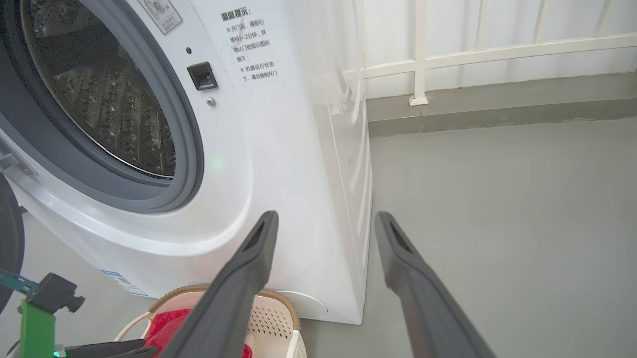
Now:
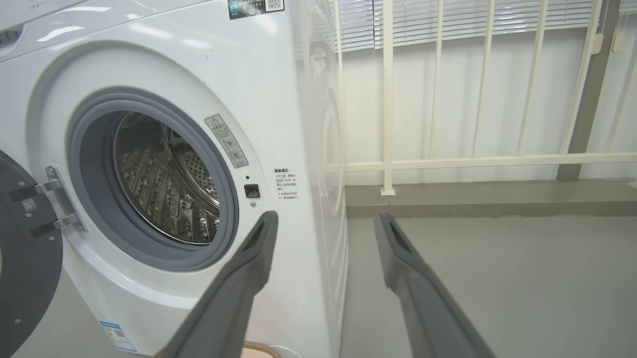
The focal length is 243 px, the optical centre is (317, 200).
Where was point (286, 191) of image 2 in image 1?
[253, 61]
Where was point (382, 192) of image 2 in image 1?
[411, 101]
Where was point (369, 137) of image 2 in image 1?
[394, 27]
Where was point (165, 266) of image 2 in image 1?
[136, 208]
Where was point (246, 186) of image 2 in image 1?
[190, 69]
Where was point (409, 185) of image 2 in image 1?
[445, 90]
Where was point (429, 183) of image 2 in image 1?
[470, 86]
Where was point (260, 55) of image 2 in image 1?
out of view
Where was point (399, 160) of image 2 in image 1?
[434, 56]
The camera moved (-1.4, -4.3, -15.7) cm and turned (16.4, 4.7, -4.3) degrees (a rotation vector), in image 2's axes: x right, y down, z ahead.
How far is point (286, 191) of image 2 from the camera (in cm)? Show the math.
Match in image 1: (253, 61)
Lens distortion: small
With the camera's turn undone = (253, 61) rotated by (-16.4, -4.7, 4.3) degrees = (247, 136)
Parallax in y = 136 - 191 = -55 px
Pixels from centre = 136 - 200 = -64 px
Depth = (focal length * move down - pixels from centre * move ahead) / parallax = (243 * (-4.3) - (-64) * (-15.7)) / (-55) = (-1044.9 - 1004.8) / (-55) = -2049.7 / (-55) = 37.3 cm
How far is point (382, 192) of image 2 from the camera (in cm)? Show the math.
Match in image 1: (411, 101)
Lens distortion: small
With the camera's turn undone = (411, 101) rotated by (-16.4, -4.7, 4.3) degrees = (387, 183)
Parallax in y = 183 - 192 = -9 px, too small to triangulate
Depth by eye: about 136.8 cm
